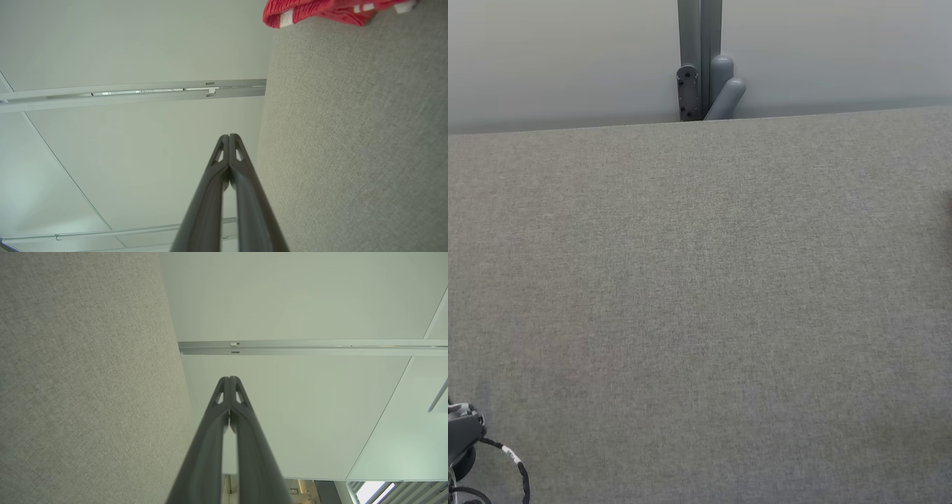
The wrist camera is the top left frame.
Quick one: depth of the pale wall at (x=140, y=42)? 0.552 m
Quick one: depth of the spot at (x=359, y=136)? 0.151 m
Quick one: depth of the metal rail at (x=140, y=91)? 0.640 m
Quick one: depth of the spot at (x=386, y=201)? 0.131 m
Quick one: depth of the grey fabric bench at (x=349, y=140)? 0.161 m
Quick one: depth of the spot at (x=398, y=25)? 0.113 m
